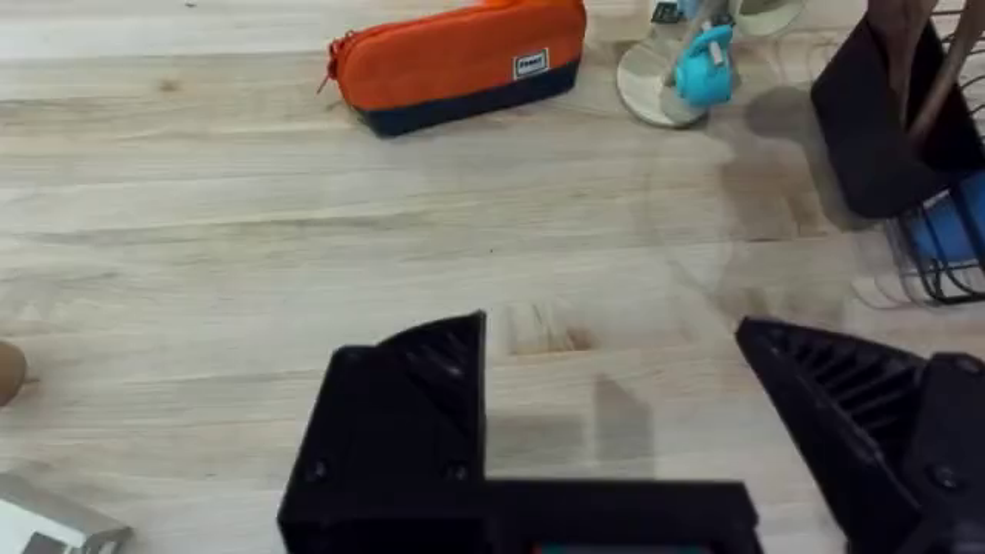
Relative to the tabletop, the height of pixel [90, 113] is 0.0 centimetres.
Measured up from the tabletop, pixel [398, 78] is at 6.0 centimetres.
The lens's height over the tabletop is 48.2 centimetres.
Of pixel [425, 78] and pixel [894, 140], pixel [894, 140] is higher.
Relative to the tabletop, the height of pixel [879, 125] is 10.2 centimetres.
